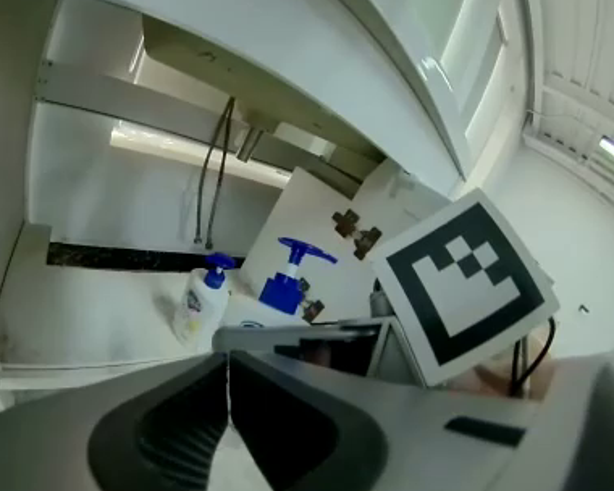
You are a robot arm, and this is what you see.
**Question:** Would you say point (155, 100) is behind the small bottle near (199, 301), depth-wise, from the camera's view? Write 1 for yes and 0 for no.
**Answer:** 1

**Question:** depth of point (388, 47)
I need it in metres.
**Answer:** 0.220 m

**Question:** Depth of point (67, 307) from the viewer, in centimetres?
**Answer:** 28.2 cm

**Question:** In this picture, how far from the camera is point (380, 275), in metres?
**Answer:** 0.112 m

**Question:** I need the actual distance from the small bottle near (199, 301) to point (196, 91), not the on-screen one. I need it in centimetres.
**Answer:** 59.5 cm

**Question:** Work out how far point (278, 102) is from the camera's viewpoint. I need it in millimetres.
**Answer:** 322 mm

